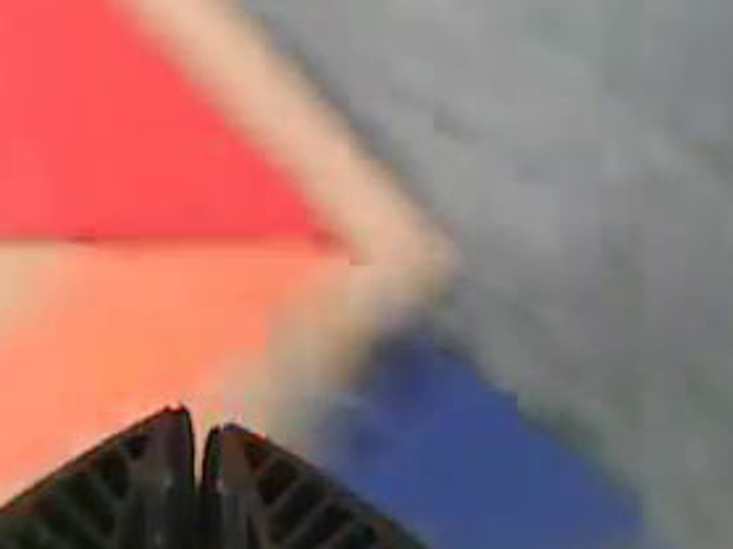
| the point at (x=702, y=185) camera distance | 0.19 m. |
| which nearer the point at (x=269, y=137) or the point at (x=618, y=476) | The point at (x=269, y=137). |
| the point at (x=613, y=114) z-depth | 0.18 m. |
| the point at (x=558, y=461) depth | 0.19 m. |
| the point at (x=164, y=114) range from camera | 0.16 m. |
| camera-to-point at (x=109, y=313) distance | 0.16 m. |
